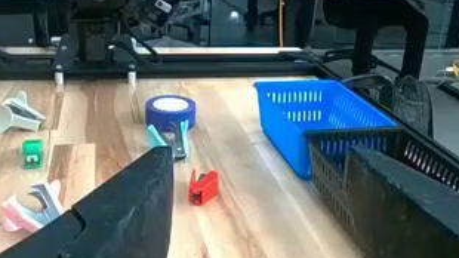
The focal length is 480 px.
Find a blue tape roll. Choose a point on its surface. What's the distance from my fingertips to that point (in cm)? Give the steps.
Where the fingertips would meet: pixel (264, 163), depth ~ 10.9 cm
Blue tape roll: pixel (171, 108), depth ~ 58.4 cm
Ahead = object depth - fingertip depth = 58.4 - 10.9 = 47.5 cm
Right of the fingertips ~ -6.8 cm
Down from the fingertips ~ 1.5 cm
Total distance = sqrt(ahead**2 + right**2 + down**2) = sqrt(47.5**2 + (-6.8)**2 + 1.5**2) = 48.0 cm
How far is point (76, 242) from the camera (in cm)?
6.4
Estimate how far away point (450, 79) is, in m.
3.795
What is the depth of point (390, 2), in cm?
288.0
